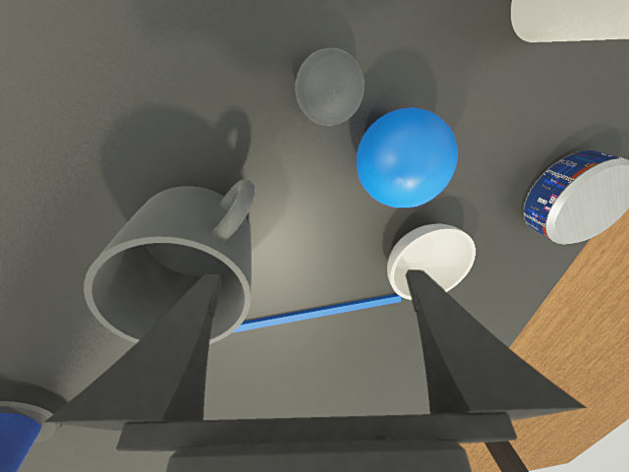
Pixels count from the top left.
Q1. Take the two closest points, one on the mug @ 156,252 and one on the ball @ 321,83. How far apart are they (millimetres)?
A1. 55 mm

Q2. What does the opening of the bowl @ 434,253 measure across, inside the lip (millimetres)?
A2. 76 mm

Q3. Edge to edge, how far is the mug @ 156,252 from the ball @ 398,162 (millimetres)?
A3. 72 mm

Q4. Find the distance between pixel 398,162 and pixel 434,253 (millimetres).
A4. 156 mm

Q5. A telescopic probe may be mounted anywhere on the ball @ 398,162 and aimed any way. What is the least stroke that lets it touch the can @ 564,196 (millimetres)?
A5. 124 mm

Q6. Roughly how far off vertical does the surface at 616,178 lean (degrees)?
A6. 90 degrees

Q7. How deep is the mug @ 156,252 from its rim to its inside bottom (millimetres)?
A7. 74 mm

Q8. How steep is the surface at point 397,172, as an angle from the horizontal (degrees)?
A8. 34 degrees

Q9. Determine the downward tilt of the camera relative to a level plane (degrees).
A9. 57 degrees

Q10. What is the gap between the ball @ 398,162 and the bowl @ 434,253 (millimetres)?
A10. 40 mm

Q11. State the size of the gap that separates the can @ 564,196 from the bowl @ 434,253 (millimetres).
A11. 69 mm

